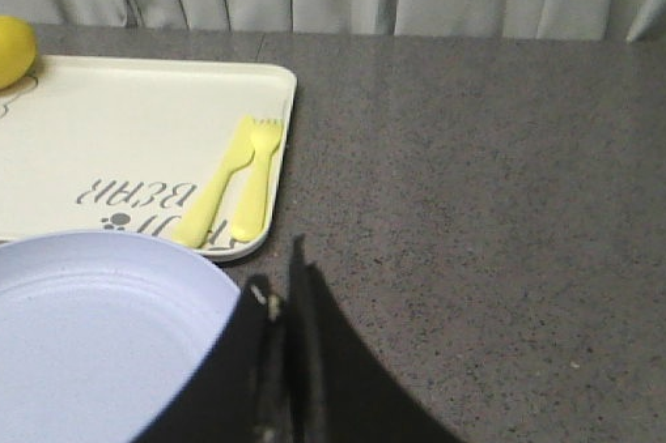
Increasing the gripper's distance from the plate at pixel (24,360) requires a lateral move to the right.
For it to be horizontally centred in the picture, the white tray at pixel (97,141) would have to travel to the right.
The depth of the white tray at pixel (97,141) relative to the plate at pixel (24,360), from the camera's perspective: farther.
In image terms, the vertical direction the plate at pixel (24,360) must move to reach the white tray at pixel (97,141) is up.
